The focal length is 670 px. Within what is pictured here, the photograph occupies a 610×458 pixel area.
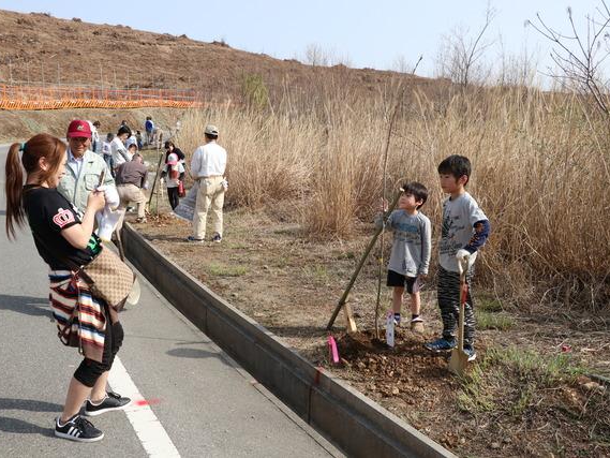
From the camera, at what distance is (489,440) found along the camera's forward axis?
3.70 metres

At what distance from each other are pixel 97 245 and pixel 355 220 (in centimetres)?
681

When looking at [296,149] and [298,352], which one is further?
[296,149]

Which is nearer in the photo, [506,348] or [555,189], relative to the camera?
[506,348]

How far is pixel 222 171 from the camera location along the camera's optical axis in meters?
10.1

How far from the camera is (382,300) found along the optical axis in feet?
21.8

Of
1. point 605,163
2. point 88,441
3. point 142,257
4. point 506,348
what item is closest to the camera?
point 88,441

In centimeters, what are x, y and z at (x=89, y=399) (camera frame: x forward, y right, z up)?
(435, -141, -111)

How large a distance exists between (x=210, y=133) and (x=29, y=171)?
6204 millimetres

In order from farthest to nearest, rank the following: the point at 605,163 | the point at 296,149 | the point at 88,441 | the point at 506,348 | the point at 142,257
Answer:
1. the point at 296,149
2. the point at 142,257
3. the point at 605,163
4. the point at 506,348
5. the point at 88,441

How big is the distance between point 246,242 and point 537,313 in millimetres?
5128

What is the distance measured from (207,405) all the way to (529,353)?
2.26 metres

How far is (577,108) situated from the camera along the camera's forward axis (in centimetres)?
682

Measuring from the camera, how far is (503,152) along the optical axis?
7.31 metres

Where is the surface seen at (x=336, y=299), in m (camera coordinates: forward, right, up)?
(6.78, 0.31, -0.72)

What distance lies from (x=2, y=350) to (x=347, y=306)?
9.52ft

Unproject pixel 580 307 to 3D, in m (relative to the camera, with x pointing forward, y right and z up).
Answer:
(5.89, 2.42, -0.69)

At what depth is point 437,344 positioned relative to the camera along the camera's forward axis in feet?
16.2

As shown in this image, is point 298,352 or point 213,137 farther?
point 213,137

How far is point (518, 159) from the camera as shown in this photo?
7090 millimetres

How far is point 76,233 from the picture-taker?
3649 millimetres

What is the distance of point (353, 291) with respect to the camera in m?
7.08

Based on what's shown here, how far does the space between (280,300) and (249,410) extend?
88.1 inches
